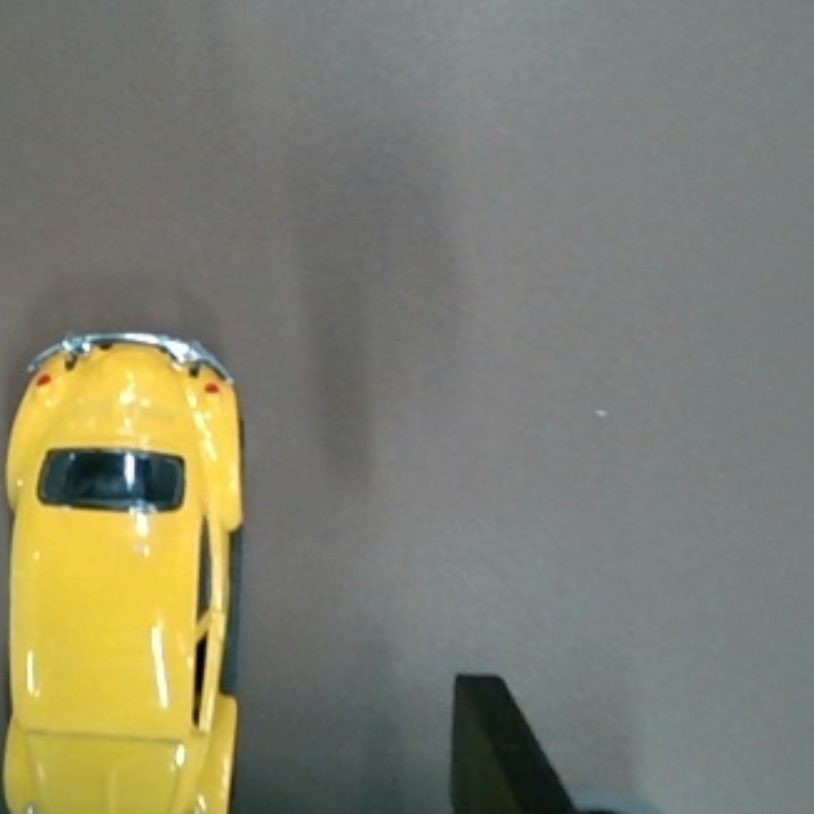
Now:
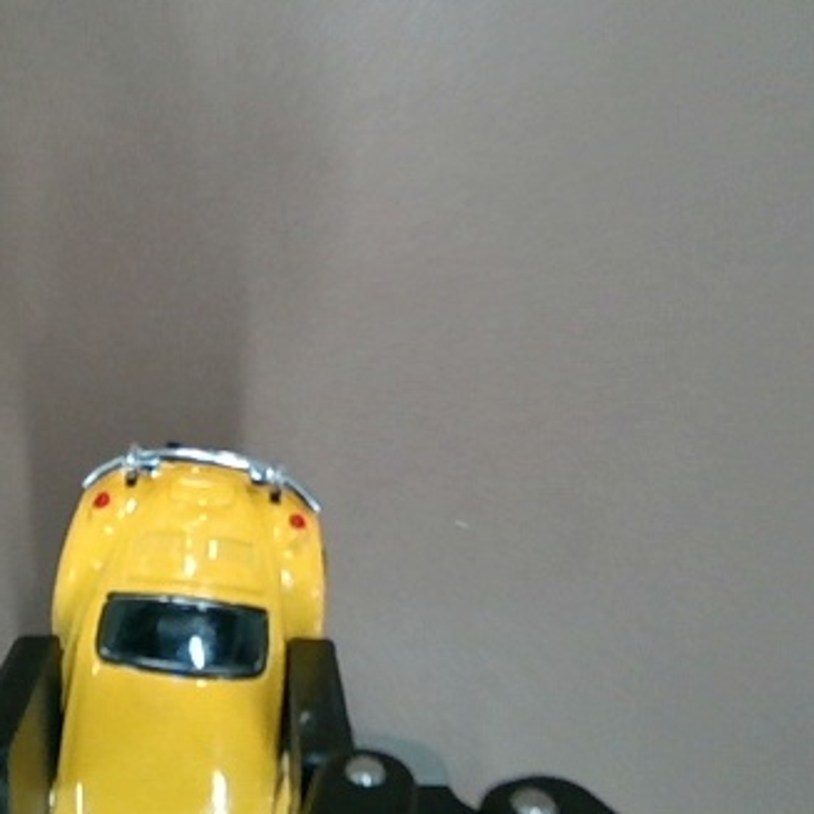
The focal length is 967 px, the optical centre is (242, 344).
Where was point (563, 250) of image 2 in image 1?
[719, 95]
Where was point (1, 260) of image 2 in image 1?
[60, 128]
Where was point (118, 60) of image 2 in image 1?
out of view
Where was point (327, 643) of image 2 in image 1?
on the gripper
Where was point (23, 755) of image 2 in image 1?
on the gripper
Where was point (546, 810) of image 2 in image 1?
on the gripper
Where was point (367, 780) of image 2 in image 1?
on the gripper
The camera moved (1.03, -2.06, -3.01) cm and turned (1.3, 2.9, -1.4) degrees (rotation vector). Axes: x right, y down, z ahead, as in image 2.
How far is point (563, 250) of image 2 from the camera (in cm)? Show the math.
In image 1: (719, 95)
Lens distortion: small
Corrected for the turn = (719, 95) rotated by (-1.3, -2.9, 1.4) degrees = (663, 135)
Parallax in y = 135 − 250 = -115 px
Pixels from centre = 135 − 344 = -209 px
Depth = (focal length × move down − pixels from centre × move ahead) / parallax = (967 × (-2.06) − (-209) × (-3.01)) / (-115) = (-1992.02 − 629.09) / (-115) = -2621.11 / (-115) = 22.8 cm
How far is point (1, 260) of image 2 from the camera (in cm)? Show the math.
In image 1: (60, 128)
Lens distortion: small
Corrected for the turn = (60, 128) rotated by (-1.3, -2.9, 1.4) degrees = (15, 144)
Parallax in y = 144 − 260 = -116 px
Pixels from centre = 144 − 344 = -200 px
Depth = (focal length × move down − pixels from centre × move ahead) / parallax = (967 × (-2.06) − (-200) × (-3.01)) / (-116) = (-1992.02 − 602) / (-116) = -2594.02 / (-116) = 22.4 cm
